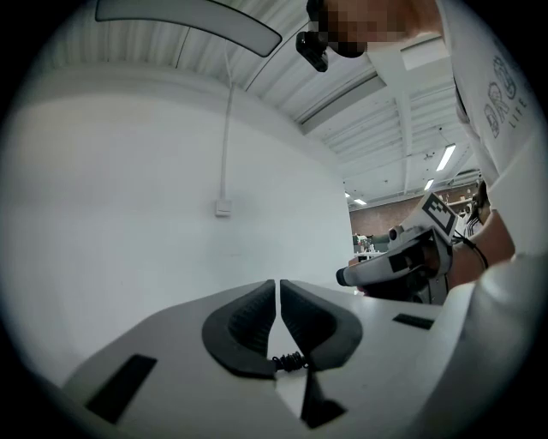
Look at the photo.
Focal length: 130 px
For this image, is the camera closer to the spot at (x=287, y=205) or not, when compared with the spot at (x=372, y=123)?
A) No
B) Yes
B

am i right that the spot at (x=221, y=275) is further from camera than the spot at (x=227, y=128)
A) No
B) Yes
A

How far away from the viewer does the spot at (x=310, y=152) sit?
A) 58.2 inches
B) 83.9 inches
A

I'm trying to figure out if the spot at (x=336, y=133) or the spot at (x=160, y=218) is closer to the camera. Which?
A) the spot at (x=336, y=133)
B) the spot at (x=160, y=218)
B

